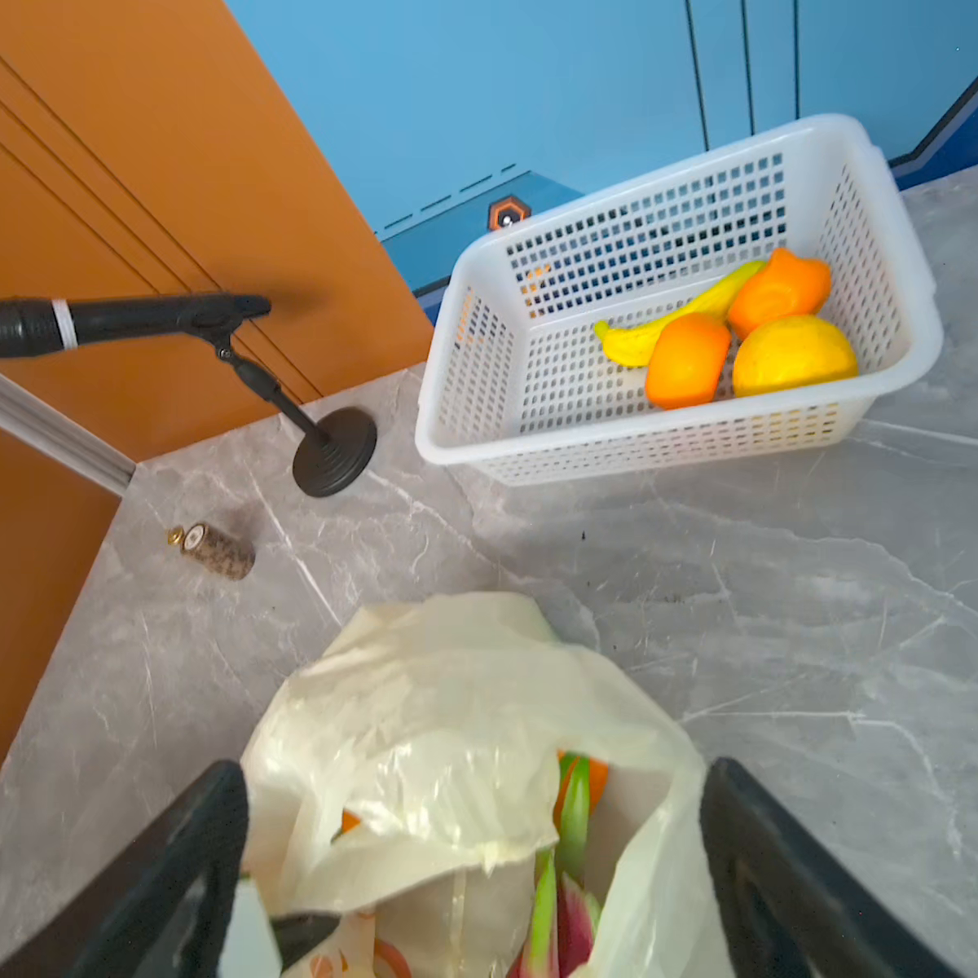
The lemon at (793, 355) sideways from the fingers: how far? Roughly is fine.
22 cm right.

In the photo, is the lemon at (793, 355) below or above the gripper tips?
Above.

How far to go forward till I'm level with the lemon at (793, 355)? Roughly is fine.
30 cm.

